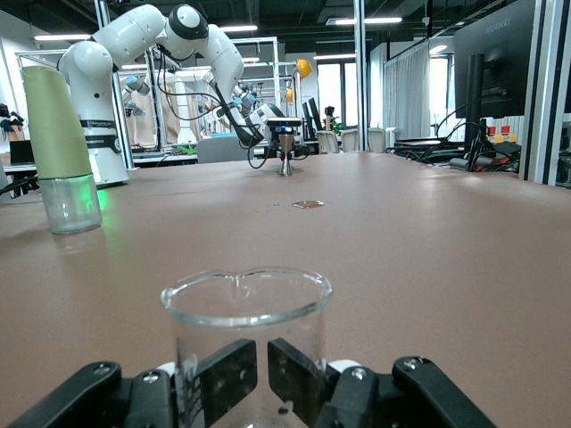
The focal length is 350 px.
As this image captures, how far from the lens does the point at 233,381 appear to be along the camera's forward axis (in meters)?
0.10

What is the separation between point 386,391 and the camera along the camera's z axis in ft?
0.34

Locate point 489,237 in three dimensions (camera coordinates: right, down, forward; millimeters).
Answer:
(222, 24, 377)

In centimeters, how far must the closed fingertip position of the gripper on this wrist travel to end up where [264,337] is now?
7.3

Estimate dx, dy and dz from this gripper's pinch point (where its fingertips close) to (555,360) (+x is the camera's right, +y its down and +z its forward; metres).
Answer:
(0.154, 0.018, 0.019)

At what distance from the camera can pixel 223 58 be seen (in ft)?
3.85

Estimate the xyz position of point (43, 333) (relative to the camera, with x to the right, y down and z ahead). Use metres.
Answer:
(-0.175, 0.085, 0.245)

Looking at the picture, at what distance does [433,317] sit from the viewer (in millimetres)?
231

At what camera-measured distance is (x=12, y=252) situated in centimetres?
44.0

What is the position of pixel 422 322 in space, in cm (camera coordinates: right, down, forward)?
(8.9, 7.1, 22.7)

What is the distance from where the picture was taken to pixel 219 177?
1.09 m

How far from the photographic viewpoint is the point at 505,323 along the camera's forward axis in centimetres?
21.8

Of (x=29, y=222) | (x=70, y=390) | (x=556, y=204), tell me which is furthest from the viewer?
(x=29, y=222)

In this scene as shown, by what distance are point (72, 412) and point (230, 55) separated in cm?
125.2

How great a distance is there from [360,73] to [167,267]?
1.57m

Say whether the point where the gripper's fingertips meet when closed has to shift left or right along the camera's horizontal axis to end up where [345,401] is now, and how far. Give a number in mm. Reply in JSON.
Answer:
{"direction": "right", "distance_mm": 28}

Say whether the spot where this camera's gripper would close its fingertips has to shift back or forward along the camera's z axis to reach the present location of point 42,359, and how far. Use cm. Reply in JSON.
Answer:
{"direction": "forward", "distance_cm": 5.1}

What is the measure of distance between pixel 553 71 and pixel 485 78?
25.95 inches

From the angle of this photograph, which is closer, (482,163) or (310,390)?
(310,390)

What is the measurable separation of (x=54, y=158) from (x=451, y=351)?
21.25 inches

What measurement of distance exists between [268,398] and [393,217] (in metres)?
0.42

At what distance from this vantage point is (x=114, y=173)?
1026 mm

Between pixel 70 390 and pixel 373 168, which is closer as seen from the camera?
pixel 70 390

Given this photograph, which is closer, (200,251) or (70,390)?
(70,390)

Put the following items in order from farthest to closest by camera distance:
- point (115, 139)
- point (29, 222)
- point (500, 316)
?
point (115, 139) → point (29, 222) → point (500, 316)

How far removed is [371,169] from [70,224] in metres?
0.78

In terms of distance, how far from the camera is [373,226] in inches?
17.59
